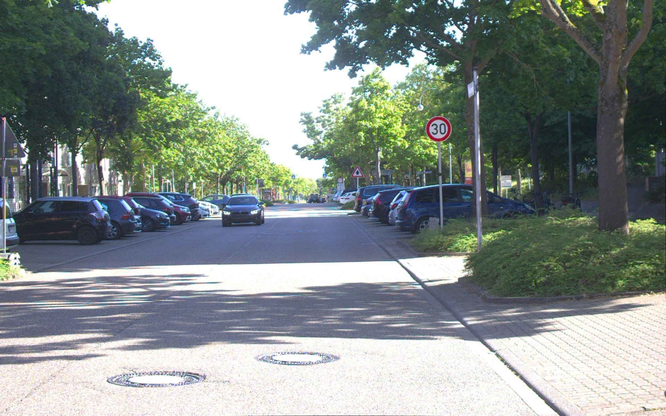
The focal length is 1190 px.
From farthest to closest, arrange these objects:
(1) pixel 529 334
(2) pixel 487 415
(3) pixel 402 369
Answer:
(1) pixel 529 334
(3) pixel 402 369
(2) pixel 487 415

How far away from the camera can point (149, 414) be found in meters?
8.29

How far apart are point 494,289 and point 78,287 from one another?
7236 mm

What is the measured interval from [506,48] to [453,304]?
1380 centimetres

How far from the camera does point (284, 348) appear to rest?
1156 cm

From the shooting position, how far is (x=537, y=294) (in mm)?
15233

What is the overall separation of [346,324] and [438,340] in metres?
1.81

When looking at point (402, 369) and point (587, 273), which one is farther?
point (587, 273)

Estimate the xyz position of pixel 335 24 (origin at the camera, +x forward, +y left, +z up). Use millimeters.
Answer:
(28607, -126, 4284)

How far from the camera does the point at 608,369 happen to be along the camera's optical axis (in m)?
9.91

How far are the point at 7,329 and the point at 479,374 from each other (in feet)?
19.7

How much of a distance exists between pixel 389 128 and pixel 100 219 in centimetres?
4092

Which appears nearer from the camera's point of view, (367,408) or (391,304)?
(367,408)

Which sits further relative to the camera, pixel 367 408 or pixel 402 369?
pixel 402 369

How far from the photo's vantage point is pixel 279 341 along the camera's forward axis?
12287 mm

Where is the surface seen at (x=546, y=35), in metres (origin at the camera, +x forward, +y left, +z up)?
(27.44, -4.99, 3.87)

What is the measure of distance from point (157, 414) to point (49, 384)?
5.11 feet

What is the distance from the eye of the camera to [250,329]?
44.0 feet

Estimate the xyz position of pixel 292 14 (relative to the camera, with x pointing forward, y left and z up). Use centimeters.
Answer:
(3062, 100, 486)

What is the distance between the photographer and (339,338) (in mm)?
12560

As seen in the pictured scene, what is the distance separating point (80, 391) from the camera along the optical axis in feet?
30.0

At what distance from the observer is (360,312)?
1526 centimetres

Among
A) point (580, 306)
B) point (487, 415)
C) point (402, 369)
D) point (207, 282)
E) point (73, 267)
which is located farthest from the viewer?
point (73, 267)
